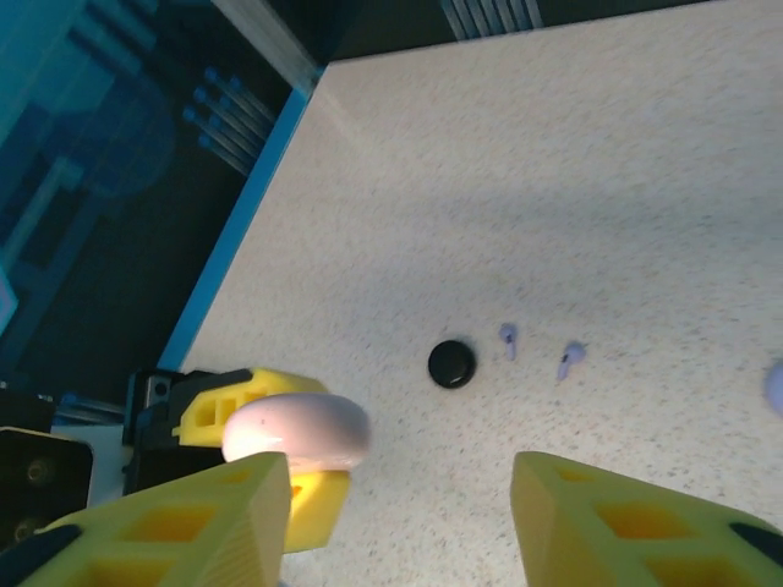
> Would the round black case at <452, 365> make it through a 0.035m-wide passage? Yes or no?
no
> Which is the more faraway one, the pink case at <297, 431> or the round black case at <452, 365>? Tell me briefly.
The round black case, by depth.
